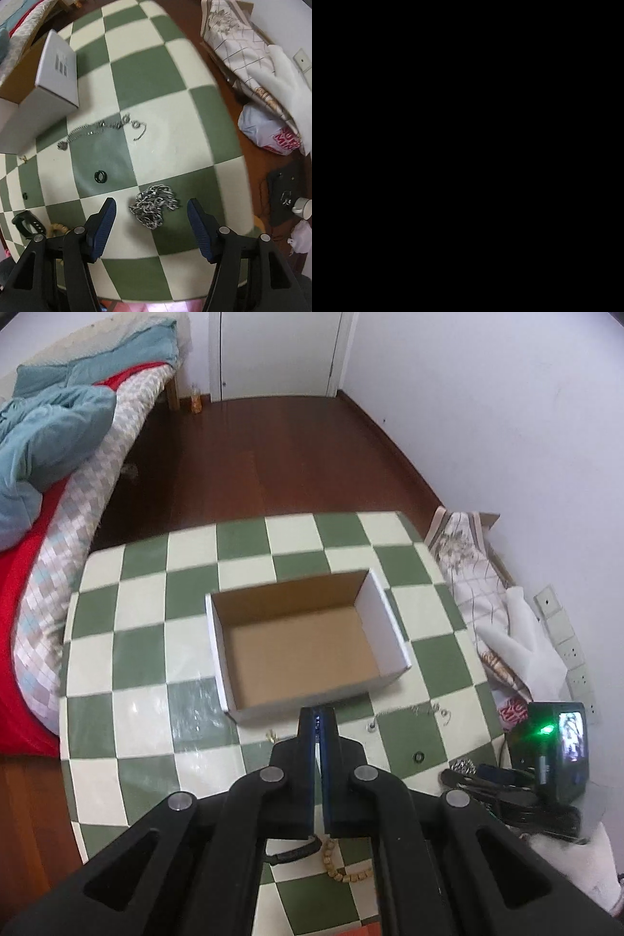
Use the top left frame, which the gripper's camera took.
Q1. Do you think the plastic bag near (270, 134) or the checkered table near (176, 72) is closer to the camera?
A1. It's the checkered table.

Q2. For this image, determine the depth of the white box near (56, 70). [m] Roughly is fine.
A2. Estimated at 0.12 metres.

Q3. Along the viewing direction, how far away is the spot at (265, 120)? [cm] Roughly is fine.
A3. Approximately 41 centimetres.

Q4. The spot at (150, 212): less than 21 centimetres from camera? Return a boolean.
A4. true

